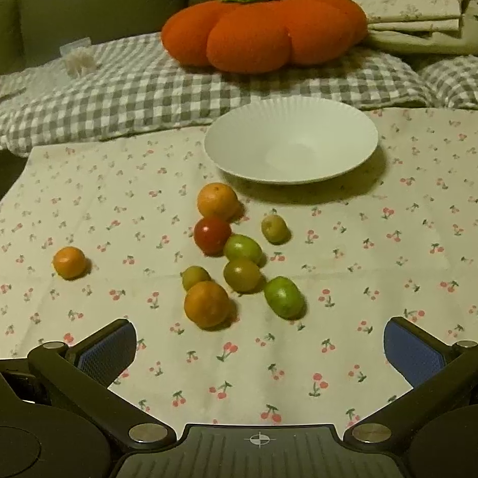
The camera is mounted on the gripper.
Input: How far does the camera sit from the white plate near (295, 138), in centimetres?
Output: Roughly 51.0 centimetres from the viewpoint.
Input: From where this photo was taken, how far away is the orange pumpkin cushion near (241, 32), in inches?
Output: That's 20.4 inches.
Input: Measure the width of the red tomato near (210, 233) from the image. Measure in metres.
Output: Approximately 0.034 metres.
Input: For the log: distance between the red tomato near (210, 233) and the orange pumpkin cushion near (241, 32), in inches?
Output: Roughly 13.4 inches.
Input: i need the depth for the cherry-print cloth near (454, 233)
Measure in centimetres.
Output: I'd say 35.6 centimetres.
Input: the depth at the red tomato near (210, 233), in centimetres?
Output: 35.8 centimetres.
